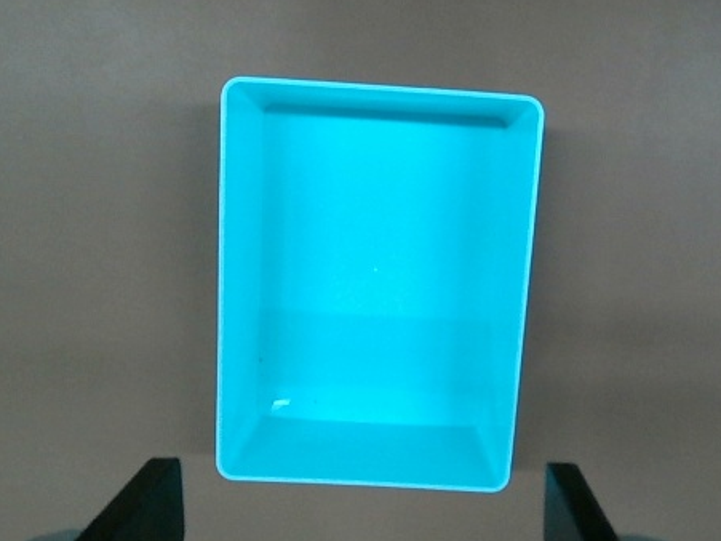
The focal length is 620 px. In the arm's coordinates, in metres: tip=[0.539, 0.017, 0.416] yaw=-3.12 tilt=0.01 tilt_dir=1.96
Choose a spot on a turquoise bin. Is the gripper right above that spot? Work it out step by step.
Turquoise bin: pixel (373, 285)
Where the gripper would land: (391, 259)
Offset right in the picture: about -0.018 m
Offset up in the picture: about -0.024 m
Picture right, in the arm's axes = (cos(yaw), sin(yaw)) = (cos(-3.12), sin(-3.12)) = (-1.000, -0.022)
Picture up, in the arm's axes = (-sin(yaw), cos(yaw)) = (0.022, -1.000)
Move = offset right * picture right + offset up * picture up = -0.018 * (-1.000, -0.022) + (-0.024) * (0.022, -1.000) = (0.017, 0.024) m
Target = tip + move = (0.539, 0.017) + (0.017, 0.024) = (0.556, 0.041) m
Length of the move = sqrt(0.017^2 + 0.024^2) = 0.029 m
Lined up (within 0.02 m)? 0.029 >= 0.02, so no
